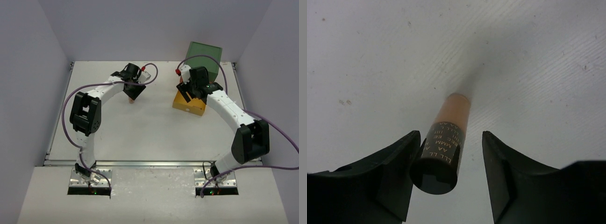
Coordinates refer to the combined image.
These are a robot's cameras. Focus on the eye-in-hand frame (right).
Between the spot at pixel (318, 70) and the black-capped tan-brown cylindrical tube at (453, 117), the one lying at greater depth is the spot at pixel (318, 70).
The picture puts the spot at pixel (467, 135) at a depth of 231mm.
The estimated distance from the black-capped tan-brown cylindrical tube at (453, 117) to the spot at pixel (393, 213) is 85mm.
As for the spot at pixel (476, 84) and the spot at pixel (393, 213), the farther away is the spot at pixel (476, 84).
